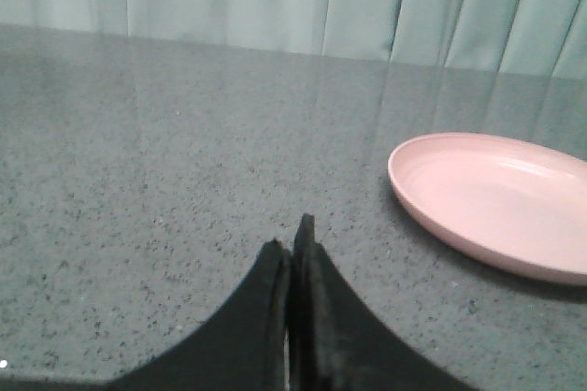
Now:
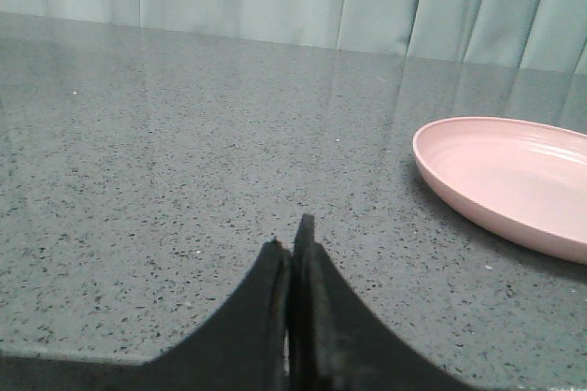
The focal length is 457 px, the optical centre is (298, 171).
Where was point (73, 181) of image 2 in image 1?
[69, 206]
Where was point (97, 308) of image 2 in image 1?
[97, 333]
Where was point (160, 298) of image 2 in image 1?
[154, 323]
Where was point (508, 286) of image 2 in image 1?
[472, 302]
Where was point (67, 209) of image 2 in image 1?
[66, 237]
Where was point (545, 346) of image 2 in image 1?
[500, 359]
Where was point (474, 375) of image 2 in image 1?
hidden
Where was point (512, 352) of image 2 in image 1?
[470, 365]
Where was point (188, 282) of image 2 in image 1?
[179, 306]
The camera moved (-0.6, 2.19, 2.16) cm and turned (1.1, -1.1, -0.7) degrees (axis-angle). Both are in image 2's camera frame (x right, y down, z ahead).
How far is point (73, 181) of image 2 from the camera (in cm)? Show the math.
Match in image 1: (69, 206)
Lens distortion: small
Without the rotation = (69, 206) rotated by (-1.1, 1.1, 0.7) degrees = (79, 212)
Disparity in y = 212 − 181 = 31 px
Pixels from centre = 212 − 171 = 41 px
Depth = (focal length × move down − pixels from centre × move ahead) / disparity = (457 × 2.19 − 41 × 2.16) / 31 = (1000.83 − 88.56) / 31 = 912.27 / 31 = 29.4 cm
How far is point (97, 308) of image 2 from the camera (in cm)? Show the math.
Match in image 1: (97, 333)
Lens distortion: small
Without the rotation = (97, 333) rotated by (-1.1, 1.1, 0.7) degrees = (104, 339)
Disparity in y = 339 − 308 = 31 px
Pixels from centre = 339 − 171 = 168 px
Depth = (focal length × move down − pixels from centre × move ahead) / disparity = (457 × 2.19 − 168 × 2.16) / 31 = (1000.83 − 362.88) / 31 = 637.95 / 31 = 20.6 cm
